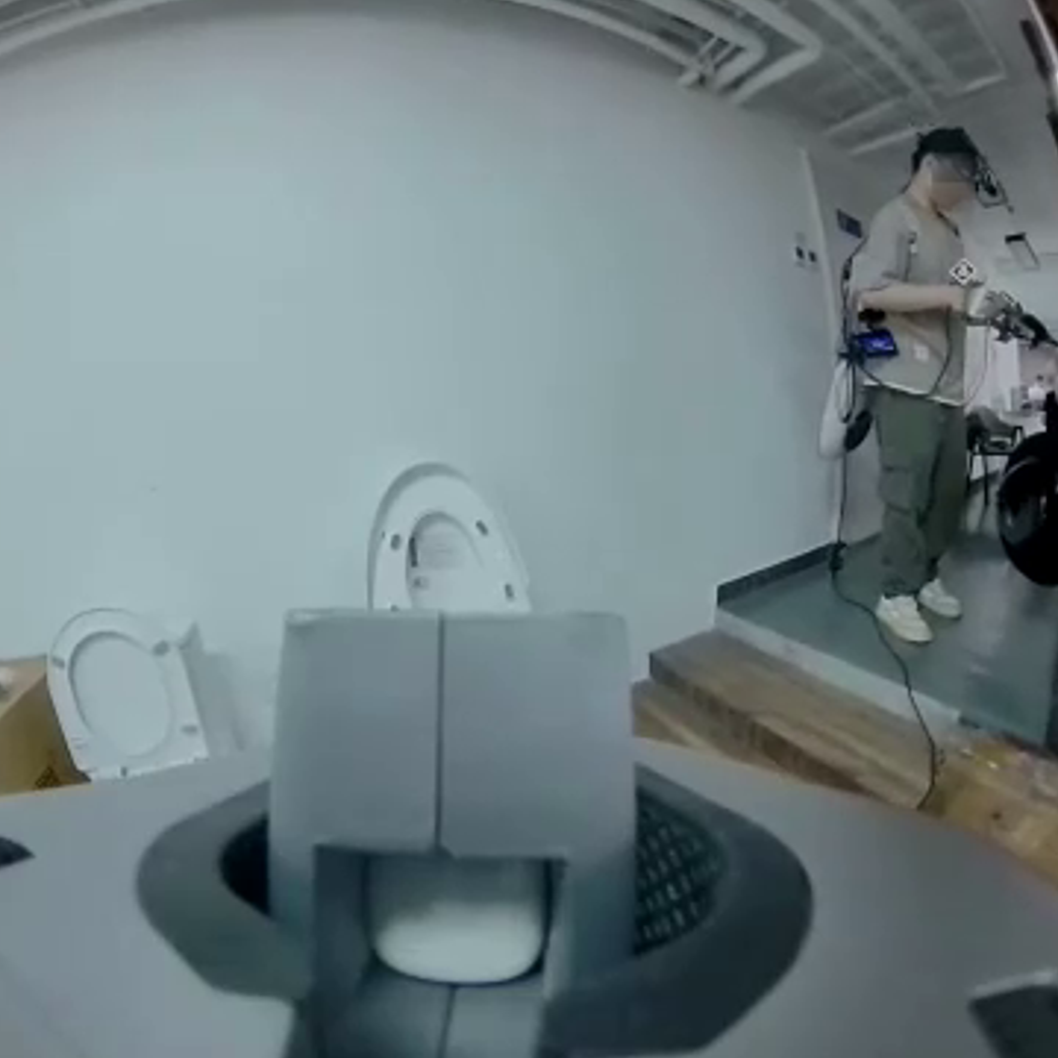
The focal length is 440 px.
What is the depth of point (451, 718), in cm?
7.0
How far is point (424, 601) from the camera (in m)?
1.15
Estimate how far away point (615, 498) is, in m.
1.46
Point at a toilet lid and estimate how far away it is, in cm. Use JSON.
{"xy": [445, 551], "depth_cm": 117.7}
